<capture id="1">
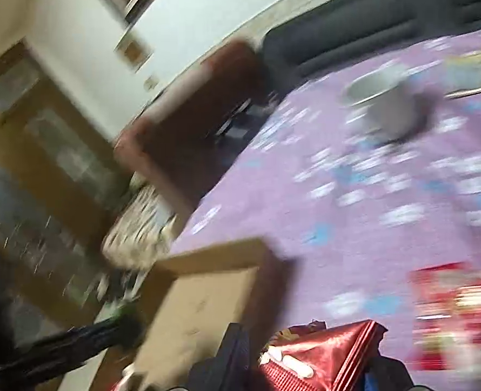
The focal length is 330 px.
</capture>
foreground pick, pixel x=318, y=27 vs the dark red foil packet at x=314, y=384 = the dark red foil packet at x=314, y=384
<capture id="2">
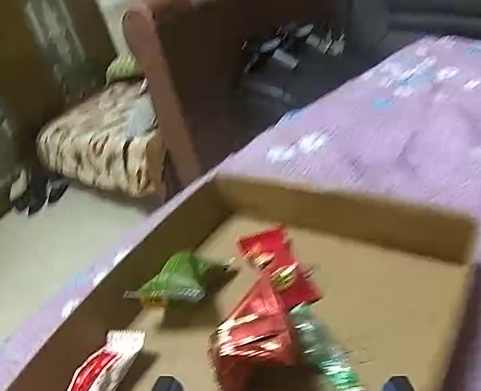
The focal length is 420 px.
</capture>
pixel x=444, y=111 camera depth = 0.40 metres
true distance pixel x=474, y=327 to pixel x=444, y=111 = 0.27 metres
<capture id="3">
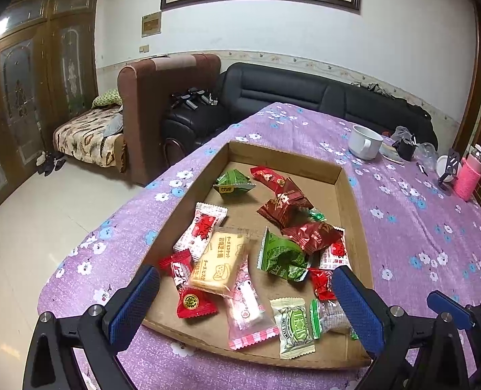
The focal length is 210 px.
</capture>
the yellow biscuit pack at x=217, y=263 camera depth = 0.17 metres
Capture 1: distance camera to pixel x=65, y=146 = 3.02 metres
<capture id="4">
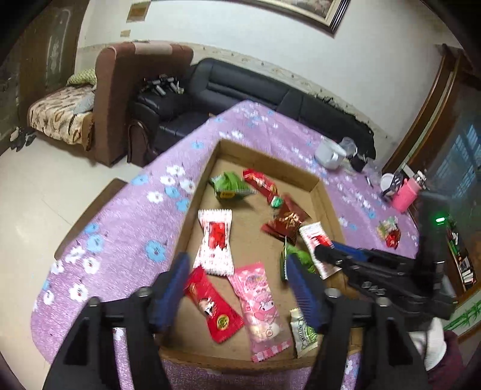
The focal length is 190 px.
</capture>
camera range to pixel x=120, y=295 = 0.12 metres
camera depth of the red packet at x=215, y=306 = 0.14 metres
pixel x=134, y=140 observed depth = 1.13 metres
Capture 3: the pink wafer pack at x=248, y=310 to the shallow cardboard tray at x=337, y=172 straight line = 0.27 metres
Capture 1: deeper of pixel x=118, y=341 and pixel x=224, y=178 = pixel x=224, y=178
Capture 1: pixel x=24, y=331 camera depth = 2.38 metres
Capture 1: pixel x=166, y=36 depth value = 2.14 metres
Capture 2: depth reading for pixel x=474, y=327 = 0.19 metres
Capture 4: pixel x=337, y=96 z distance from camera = 1.33 metres
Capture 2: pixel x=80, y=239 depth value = 2.00 metres
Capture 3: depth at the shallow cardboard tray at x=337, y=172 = 0.33 metres
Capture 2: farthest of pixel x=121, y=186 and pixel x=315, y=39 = pixel x=121, y=186
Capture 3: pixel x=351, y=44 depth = 1.16 metres
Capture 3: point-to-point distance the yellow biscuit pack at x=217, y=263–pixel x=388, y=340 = 0.15 metres
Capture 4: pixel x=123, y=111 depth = 0.97 metres
